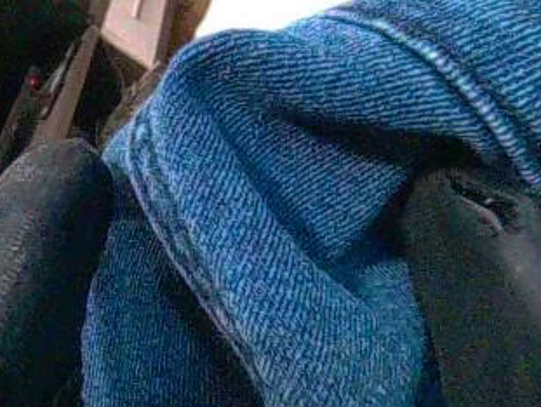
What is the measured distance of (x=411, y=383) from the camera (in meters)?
0.090

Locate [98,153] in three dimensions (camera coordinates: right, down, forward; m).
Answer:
(-0.025, -0.007, 0.101)

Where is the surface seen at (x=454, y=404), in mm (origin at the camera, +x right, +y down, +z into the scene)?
(20, 22, 82)

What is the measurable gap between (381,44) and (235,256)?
33 millimetres

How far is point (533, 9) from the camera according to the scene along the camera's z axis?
90 millimetres

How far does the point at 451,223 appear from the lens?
0.088 metres

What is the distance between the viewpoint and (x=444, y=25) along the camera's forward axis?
0.297ft

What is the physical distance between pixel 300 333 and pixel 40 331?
1.15 inches

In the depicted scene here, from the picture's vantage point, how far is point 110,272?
0.332 ft

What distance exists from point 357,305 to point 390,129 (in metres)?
0.023

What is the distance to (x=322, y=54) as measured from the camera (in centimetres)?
9.0

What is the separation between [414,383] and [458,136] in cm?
3.1

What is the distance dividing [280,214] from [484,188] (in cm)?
2.5

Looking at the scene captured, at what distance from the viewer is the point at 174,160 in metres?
0.085

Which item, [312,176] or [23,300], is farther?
[312,176]

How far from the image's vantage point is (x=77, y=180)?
3.61 inches

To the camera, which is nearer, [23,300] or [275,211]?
[23,300]

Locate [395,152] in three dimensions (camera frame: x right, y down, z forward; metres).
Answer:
(0.017, -0.007, 0.096)

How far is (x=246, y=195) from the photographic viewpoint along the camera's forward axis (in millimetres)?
88

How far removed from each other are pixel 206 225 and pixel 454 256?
0.096 ft
